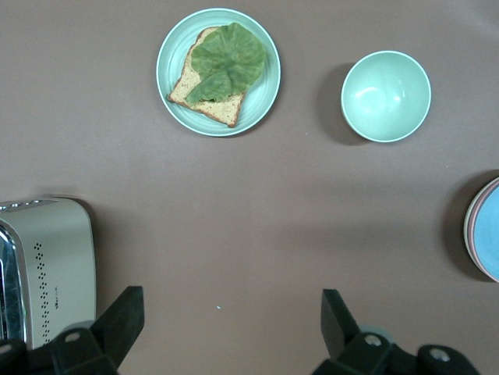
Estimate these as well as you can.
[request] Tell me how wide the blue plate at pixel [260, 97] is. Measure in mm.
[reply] 198
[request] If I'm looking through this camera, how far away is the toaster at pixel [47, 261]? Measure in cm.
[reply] 40.1
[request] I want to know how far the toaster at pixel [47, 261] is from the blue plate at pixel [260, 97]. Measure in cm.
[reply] 39.1
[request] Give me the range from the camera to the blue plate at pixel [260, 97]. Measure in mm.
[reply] 494
